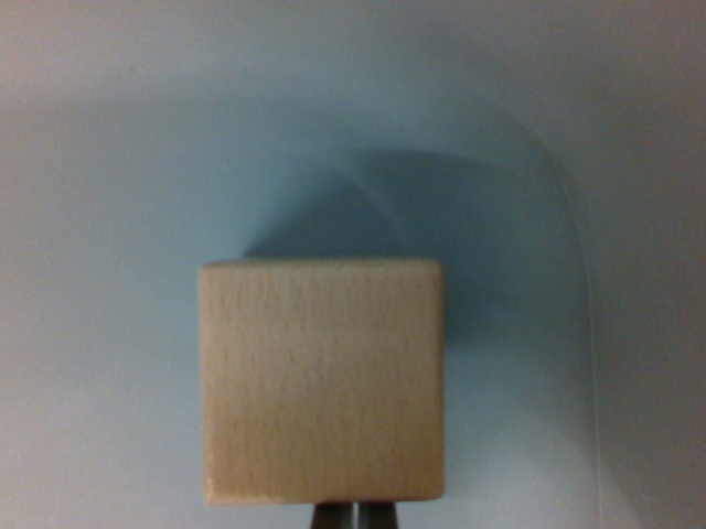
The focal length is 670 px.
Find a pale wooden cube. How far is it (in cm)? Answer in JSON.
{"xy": [322, 358], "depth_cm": 12.3}
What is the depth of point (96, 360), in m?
0.161
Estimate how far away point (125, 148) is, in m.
0.157
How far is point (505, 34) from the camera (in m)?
0.155
